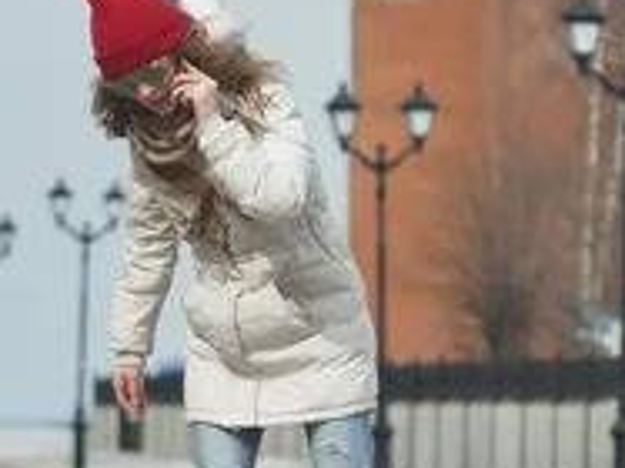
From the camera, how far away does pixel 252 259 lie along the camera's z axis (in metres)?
10.6

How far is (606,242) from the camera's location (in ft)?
228

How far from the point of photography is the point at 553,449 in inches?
2245

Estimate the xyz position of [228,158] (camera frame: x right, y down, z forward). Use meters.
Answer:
(-0.19, -0.17, 10.10)

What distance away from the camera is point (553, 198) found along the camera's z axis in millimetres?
76615

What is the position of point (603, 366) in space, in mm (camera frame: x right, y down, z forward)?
(3702, 1681, 55321)

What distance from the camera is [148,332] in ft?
35.8

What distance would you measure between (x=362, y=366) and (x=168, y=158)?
80 centimetres

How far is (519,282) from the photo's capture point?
258 feet

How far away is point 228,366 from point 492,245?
2670 inches

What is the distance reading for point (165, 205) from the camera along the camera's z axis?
10.5 metres

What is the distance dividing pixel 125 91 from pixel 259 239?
2.04ft

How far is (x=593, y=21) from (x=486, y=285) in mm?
36898

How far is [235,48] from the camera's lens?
10.3 metres

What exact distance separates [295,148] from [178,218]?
0.47 meters

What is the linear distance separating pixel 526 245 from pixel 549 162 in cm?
156

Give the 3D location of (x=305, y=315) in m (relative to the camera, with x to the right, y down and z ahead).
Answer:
(-0.02, 0.20, 10.62)

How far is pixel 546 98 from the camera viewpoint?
79.3m
